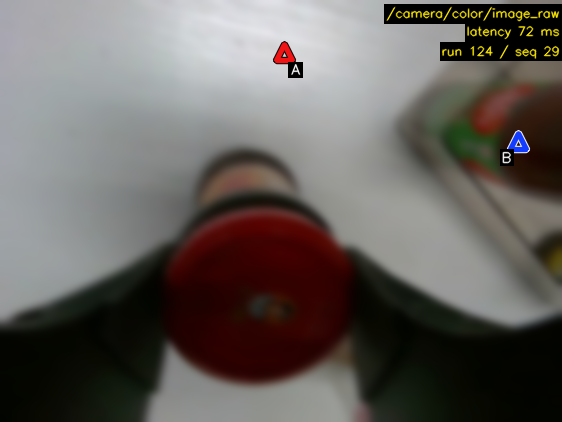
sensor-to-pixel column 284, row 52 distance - 210 millimeters
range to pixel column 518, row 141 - 147 millimeters
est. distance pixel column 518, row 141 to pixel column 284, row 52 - 136 millimeters
